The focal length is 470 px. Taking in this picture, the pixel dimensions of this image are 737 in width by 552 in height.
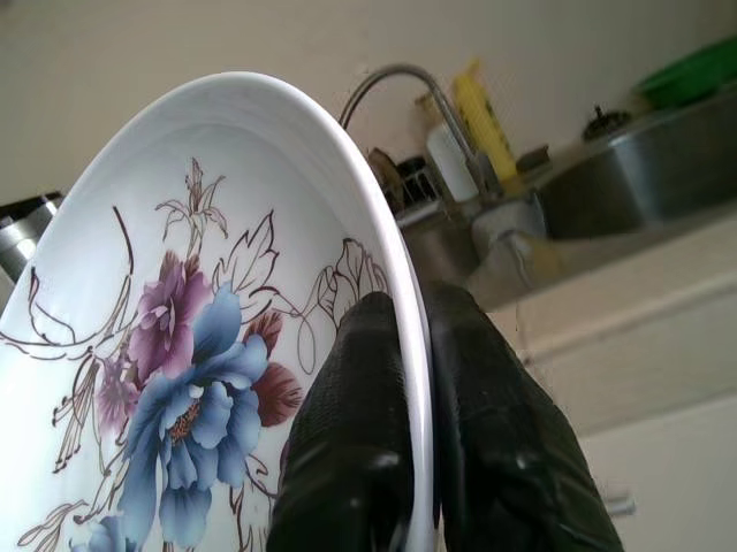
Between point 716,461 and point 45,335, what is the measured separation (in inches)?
14.33

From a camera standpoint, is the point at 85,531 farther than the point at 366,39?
No

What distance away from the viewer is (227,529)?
0.394 feet

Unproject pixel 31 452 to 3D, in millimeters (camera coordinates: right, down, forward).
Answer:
(-125, 68, 173)

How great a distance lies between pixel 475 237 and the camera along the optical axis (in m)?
0.680

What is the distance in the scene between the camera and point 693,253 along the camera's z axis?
0.936ft

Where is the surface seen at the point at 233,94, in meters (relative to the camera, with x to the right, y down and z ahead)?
(-0.035, -0.045, 0.121)

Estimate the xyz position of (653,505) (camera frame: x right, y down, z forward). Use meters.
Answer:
(0.187, 0.155, 0.302)

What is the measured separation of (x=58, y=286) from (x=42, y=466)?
0.217 feet

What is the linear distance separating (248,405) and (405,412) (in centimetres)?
7.6

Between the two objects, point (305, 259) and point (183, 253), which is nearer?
point (305, 259)

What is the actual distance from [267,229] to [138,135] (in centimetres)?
5.8

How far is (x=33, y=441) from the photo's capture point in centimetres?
17.4

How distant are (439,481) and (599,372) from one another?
0.249 m

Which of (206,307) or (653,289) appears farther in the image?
(653,289)

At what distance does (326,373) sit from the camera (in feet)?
0.220

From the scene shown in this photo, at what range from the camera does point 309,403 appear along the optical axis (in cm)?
6.4

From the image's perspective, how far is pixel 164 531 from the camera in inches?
5.18

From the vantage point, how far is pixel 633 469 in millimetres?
296

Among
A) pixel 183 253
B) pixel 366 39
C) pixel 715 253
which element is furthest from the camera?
pixel 366 39

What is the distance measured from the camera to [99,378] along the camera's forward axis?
17.3 cm

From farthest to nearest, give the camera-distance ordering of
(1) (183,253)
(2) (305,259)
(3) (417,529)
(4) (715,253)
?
(4) (715,253) → (1) (183,253) → (2) (305,259) → (3) (417,529)

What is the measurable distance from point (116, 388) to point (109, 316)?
0.092ft
